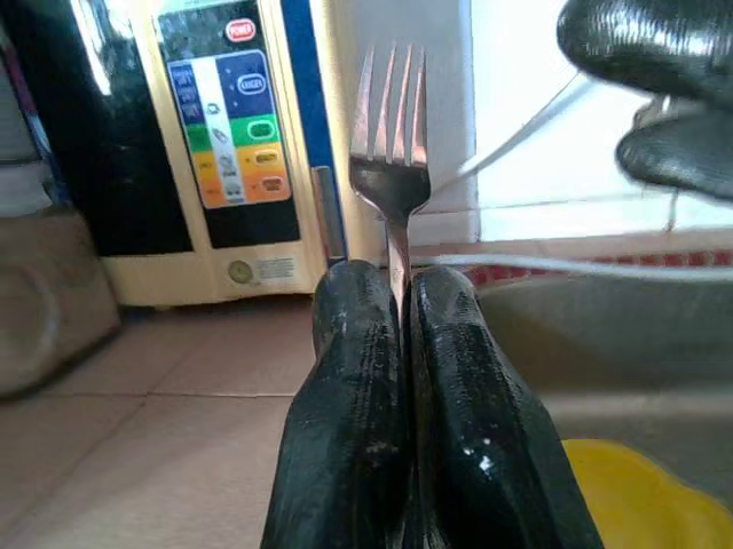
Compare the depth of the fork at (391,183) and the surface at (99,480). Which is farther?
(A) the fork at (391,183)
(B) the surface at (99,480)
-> B
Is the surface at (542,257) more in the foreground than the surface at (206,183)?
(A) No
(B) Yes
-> A
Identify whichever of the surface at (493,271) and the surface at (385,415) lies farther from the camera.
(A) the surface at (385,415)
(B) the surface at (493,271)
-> B
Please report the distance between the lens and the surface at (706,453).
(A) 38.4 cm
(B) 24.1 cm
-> A
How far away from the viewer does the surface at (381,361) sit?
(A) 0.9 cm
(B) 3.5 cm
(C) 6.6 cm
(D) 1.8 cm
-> C
